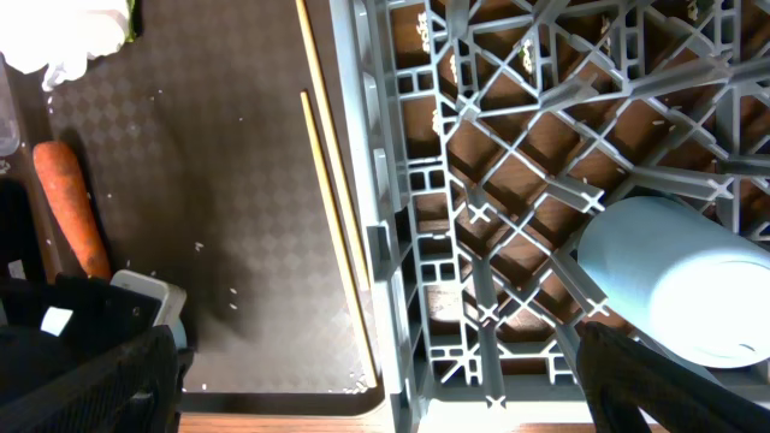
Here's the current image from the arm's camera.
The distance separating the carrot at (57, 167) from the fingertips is 0.35 meters.
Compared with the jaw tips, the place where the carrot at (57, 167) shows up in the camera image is higher.
